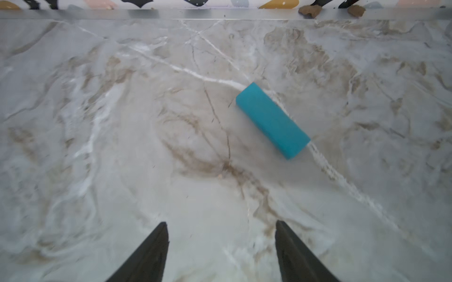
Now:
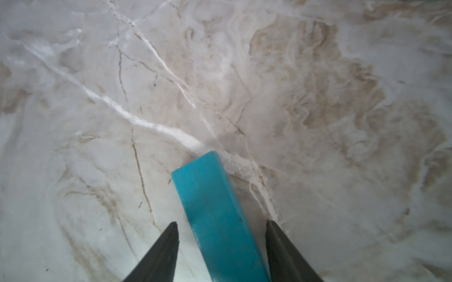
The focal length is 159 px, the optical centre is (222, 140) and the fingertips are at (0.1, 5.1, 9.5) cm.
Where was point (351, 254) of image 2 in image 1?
[326, 125]
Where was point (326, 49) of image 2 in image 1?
[300, 40]
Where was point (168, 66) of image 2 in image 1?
[221, 51]
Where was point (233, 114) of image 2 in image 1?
[259, 70]
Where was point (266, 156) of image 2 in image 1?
[279, 88]
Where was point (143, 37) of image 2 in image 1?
[205, 39]
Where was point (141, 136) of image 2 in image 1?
[209, 86]
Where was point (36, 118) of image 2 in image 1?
[140, 83]
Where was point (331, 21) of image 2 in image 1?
[300, 28]
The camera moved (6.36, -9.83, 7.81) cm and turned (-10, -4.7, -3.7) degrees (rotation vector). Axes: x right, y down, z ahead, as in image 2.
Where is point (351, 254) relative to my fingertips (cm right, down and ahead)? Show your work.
Same point in image 1: (326, 125)
Lens distortion: small
With the camera's turn undone = (326, 125) rotated by (10, 4.7, 3.7) degrees = (351, 102)
Disparity in y = 102 - 254 = -152 px
Pixels from centre = 102 - 140 = -38 px
Depth = (focal length · move down - pixels from centre · move ahead) / disparity = (159 · (-9.83) - (-38) · 7.81) / (-152) = (-1562.97 - (-296.78)) / (-152) = -1266.19 / (-152) = 8.3 cm
Right of the camera ≈ 6.7 cm
Down from the camera ≈ 5.6 cm
From the fingertips = (right, down, depth) - fingertips = (6.7, 5.6, 8.3) - (0.1, 5.1, 9.5) = (6.6, 0.5, -1.2) cm
Between the fingers? no
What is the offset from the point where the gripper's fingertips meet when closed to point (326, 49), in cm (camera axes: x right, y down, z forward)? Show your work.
Same point in image 1: (300, 40)
Lens distortion: small, but non-square pixels can throw off triangulation
Depth ≈ 10.1 cm
Right of the camera ≈ 6.6 cm
Down from the camera ≈ -5.4 cm
From the fingertips = (right, down, depth) - fingertips = (6.6, -5.4, 10.1) - (0.1, 5.1, 9.5) = (6.5, -10.5, 0.6) cm
Between the fingers? no
